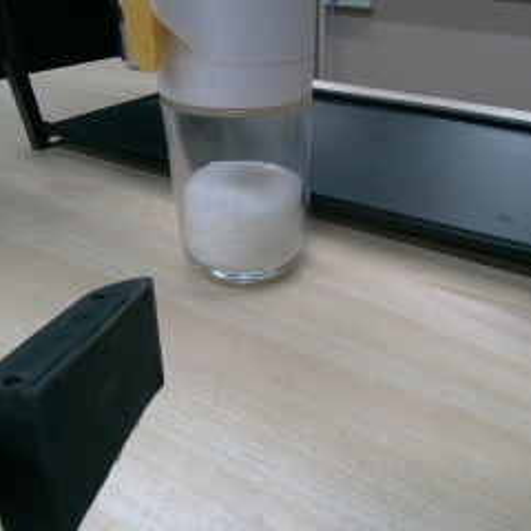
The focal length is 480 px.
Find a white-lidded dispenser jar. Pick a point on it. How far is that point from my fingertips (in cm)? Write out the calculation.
Where the fingertips would meet: at (362, 293), depth ≈ 11.2 cm
White-lidded dispenser jar: at (233, 63), depth ≈ 15.9 cm
Ahead = object depth − fingertip depth = 15.9 − 11.2 = 4.7 cm
Right of the fingertips ≈ -3.9 cm
Down from the fingertips ≈ -7.4 cm
Distance = √(ahead² + right² + down²) = √(4.7² + (-3.9)² + (-7.4)²) = 9.6 cm
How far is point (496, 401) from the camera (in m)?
0.17
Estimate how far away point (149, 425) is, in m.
0.15
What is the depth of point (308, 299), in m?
0.21
